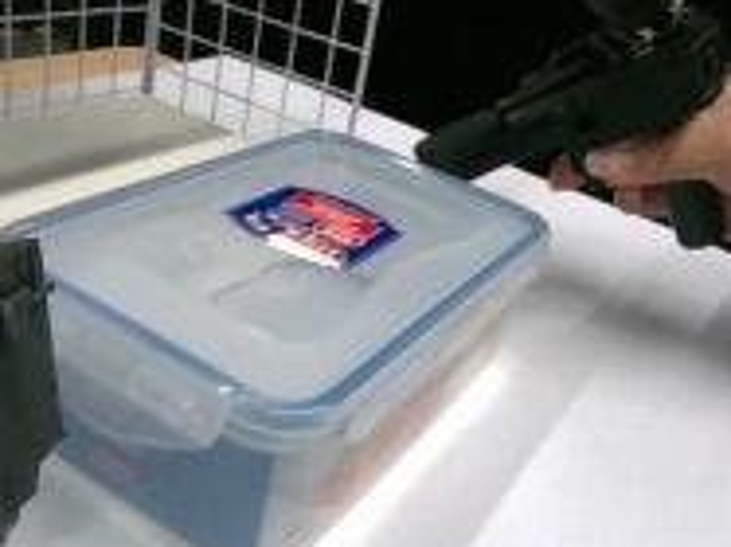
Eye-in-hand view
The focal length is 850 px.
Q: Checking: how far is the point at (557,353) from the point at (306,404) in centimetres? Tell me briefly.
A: approx 20.8 centimeters
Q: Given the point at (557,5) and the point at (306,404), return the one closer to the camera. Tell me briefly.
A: The point at (306,404), by the look of it.
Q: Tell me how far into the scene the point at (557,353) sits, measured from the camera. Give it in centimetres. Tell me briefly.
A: About 39.4 centimeters from the camera.
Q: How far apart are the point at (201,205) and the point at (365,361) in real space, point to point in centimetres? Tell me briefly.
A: That's roughly 10.0 centimeters.
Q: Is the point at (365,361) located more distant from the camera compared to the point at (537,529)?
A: nope
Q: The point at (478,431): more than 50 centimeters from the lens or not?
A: nope
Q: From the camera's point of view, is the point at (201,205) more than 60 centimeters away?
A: nope
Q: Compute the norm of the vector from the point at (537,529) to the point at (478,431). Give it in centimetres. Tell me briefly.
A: About 5.0 centimeters.
